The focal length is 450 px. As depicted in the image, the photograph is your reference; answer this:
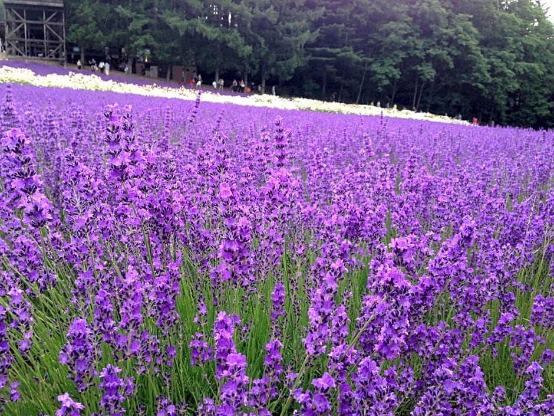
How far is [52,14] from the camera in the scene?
109 ft

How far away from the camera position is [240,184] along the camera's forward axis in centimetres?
365

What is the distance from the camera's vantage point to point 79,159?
307 centimetres

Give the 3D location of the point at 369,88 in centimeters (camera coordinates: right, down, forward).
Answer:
(764, -984, 3712)

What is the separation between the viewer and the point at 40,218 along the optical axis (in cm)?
178

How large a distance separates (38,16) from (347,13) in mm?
23016

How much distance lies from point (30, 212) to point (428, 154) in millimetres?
5875

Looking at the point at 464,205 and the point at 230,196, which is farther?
the point at 464,205

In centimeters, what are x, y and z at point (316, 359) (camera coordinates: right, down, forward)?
(16, 62, 186)

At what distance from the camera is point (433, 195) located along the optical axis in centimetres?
382

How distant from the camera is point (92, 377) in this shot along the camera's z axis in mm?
1523

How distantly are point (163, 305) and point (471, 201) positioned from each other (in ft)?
9.09

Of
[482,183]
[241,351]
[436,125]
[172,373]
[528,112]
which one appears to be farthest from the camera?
[528,112]

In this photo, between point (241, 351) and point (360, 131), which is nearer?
point (241, 351)

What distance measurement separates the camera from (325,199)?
404 cm

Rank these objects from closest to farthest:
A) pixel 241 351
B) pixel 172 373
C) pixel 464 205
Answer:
pixel 172 373, pixel 241 351, pixel 464 205

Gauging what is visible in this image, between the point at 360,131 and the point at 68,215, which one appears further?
the point at 360,131

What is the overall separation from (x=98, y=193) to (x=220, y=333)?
1.47 metres

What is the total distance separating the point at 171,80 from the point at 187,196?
111 feet

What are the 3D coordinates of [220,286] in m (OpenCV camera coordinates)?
(-0.27, 0.38, 2.18)

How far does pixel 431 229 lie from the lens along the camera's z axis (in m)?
3.46

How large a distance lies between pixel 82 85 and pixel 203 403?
16645mm

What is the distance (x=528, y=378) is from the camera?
230cm
